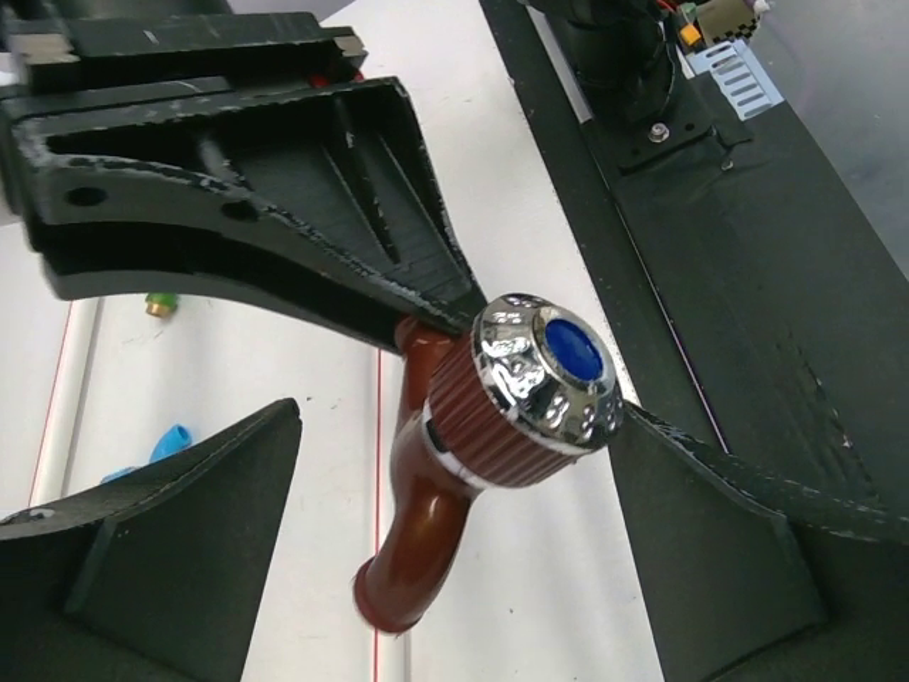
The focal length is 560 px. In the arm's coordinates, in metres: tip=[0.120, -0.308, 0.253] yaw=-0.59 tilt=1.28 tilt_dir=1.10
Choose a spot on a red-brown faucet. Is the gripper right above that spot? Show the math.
Red-brown faucet: at (516, 398)
Where the gripper would land: (452, 414)
Gap right in the picture ≈ 0.027 m
Gap up in the picture ≈ -0.007 m (as if seen from straight overhead; perspective puts the point's pixel above the landing spot)
Picture right, in the arm's axes = (cos(yaw), sin(yaw)) = (cos(-0.59), sin(-0.59)) = (0.831, -0.556)
Picture up, in the arm's axes = (-sin(yaw), cos(yaw)) = (0.556, 0.831)
Move = gap right · picture right + gap up · picture up = 0.027 · (0.831, -0.556) + (-0.007) · (0.556, 0.831) = (0.019, -0.021) m
Target = tip + move = (0.120, -0.308) + (0.019, -0.021) = (0.139, -0.329) m
Distance to move = √(0.019² + (-0.021)²) = 0.028 m
Lined up (within 0.02 m)? 0.028 ≥ 0.02, so no
